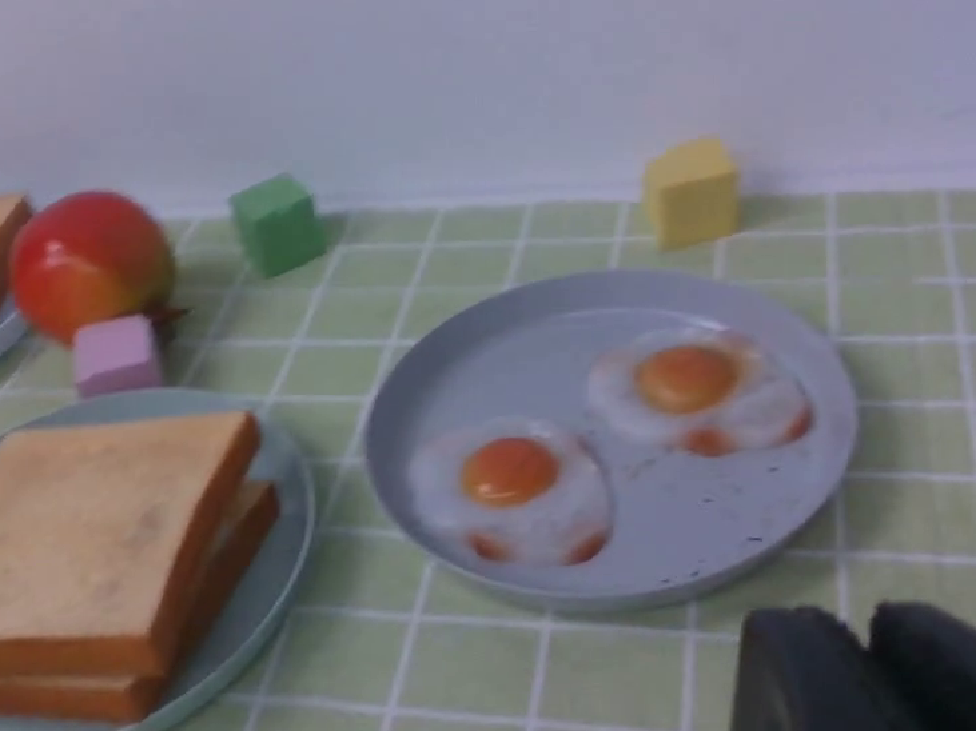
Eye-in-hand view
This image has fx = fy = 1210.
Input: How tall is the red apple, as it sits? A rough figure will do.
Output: about 3 inches
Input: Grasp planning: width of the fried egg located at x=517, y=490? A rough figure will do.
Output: about 3 inches
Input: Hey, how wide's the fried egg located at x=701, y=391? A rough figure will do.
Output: about 3 inches
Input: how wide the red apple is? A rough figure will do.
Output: about 3 inches
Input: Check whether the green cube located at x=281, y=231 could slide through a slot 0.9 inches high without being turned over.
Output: no
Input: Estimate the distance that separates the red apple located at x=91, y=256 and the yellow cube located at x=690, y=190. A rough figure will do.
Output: about 11 inches
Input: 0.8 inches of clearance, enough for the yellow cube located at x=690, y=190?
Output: no
